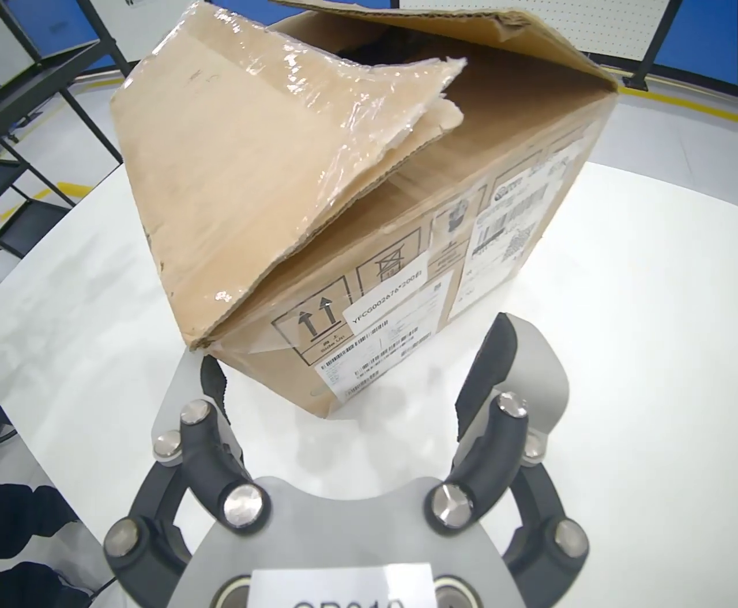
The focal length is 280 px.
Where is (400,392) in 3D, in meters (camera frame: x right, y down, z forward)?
(0.037, 0.075, 0.238)

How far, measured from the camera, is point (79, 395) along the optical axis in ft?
0.91

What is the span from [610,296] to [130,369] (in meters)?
0.48

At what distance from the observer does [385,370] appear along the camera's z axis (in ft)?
0.80

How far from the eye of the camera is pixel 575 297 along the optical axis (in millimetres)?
256

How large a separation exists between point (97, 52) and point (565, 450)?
100.9 centimetres

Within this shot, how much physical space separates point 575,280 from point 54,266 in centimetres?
65.7

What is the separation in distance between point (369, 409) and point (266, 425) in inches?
3.48

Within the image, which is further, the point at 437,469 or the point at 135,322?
the point at 135,322

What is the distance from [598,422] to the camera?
20.4 cm

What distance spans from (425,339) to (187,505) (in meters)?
0.23

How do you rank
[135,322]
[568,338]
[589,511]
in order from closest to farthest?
[589,511]
[568,338]
[135,322]

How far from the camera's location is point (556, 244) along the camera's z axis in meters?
0.29

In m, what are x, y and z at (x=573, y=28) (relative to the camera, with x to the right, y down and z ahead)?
(1.239, -1.571, 1.366)

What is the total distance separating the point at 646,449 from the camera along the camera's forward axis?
7.44 inches

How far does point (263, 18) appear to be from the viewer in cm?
197.0

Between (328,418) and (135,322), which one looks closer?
(328,418)

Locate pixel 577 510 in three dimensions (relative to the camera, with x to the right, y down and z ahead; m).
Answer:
(0.153, 0.140, 0.181)

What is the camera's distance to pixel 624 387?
8.34 inches

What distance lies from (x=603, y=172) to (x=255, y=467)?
1.671ft

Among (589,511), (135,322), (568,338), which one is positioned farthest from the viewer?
(135,322)

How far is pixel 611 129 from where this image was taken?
1.28 m
